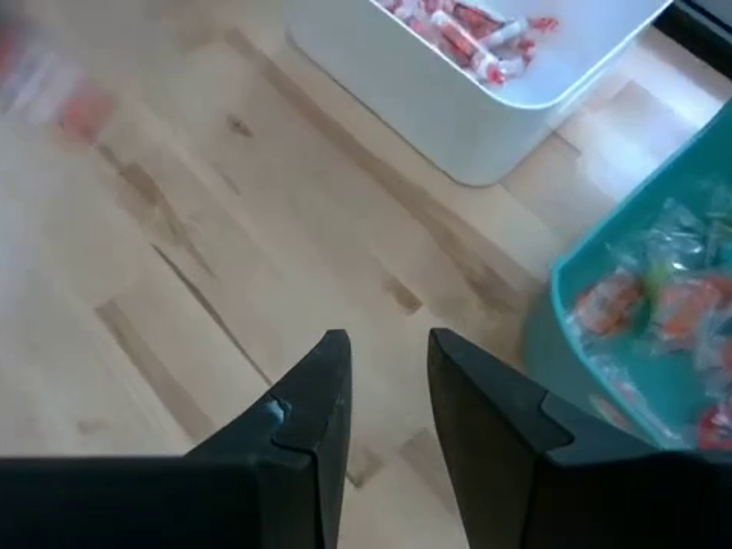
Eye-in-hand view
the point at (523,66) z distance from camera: 12.5 in
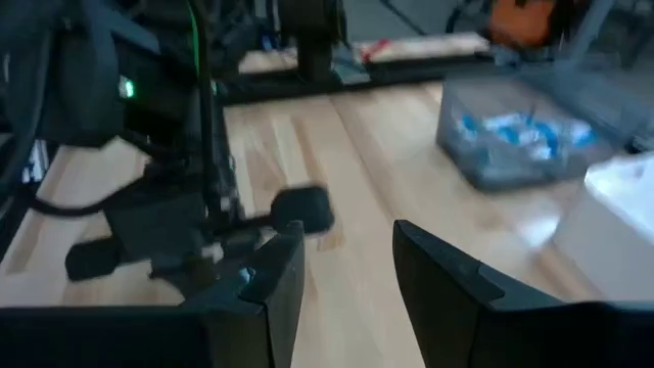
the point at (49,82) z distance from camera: 6.3 in
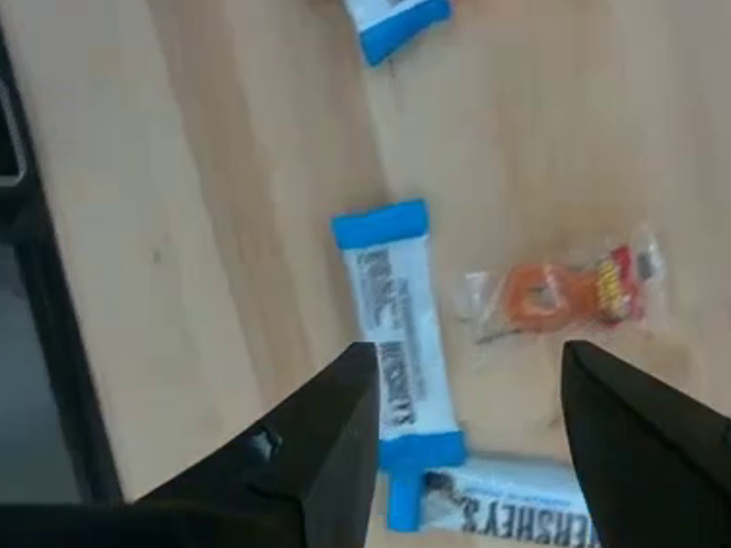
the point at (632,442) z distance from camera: 3.0 in
